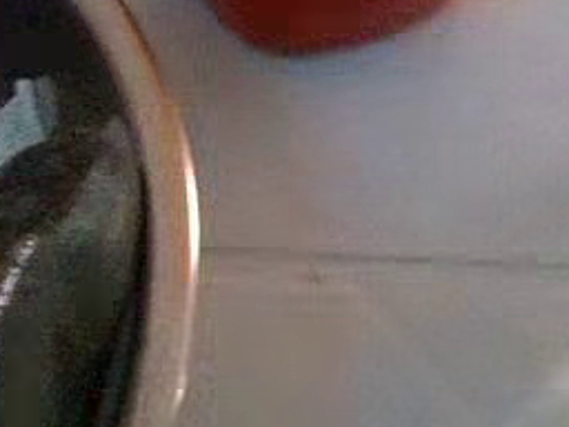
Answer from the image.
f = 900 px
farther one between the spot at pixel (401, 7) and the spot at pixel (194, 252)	spot at pixel (401, 7)
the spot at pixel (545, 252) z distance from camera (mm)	150
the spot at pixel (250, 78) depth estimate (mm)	166
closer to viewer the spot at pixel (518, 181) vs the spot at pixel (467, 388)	spot at pixel (467, 388)
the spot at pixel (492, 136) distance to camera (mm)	162
